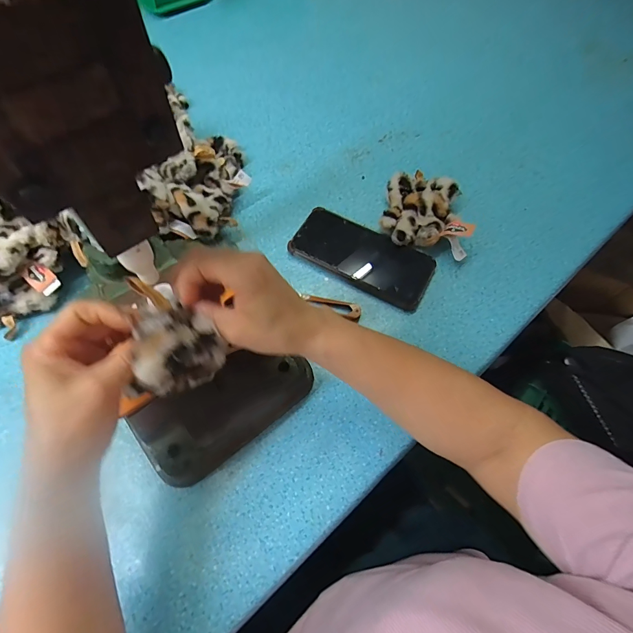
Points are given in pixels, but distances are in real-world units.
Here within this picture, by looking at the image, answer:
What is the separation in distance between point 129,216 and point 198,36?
0.627m

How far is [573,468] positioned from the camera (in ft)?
0.793

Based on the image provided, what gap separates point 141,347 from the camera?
23.3 centimetres

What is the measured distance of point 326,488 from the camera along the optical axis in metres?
0.335

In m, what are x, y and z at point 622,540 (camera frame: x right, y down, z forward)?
(0.163, 0.120, 0.197)

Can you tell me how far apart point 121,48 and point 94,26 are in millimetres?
10

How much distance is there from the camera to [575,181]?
549mm

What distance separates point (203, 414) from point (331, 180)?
0.353 meters

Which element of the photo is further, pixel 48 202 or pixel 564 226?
pixel 564 226

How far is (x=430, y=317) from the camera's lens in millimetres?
418

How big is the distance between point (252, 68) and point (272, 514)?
653 mm

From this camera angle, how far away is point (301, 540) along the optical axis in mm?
316

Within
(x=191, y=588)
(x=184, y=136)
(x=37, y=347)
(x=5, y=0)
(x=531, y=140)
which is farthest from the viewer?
(x=531, y=140)

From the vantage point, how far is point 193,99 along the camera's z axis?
0.569 m

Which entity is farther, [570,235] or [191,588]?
[570,235]

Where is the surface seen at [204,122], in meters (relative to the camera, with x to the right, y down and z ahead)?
(-0.166, -0.287, 0.546)

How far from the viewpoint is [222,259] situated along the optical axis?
25.4 cm

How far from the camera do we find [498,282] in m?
0.443

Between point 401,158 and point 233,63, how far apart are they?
334mm

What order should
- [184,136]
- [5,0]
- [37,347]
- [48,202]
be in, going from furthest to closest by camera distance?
[184,136] > [37,347] > [48,202] > [5,0]

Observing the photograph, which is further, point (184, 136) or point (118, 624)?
point (184, 136)

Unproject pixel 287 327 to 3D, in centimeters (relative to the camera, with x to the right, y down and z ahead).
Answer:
(-2.1, 0.8, 26.6)

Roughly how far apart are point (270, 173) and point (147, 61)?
0.374 m
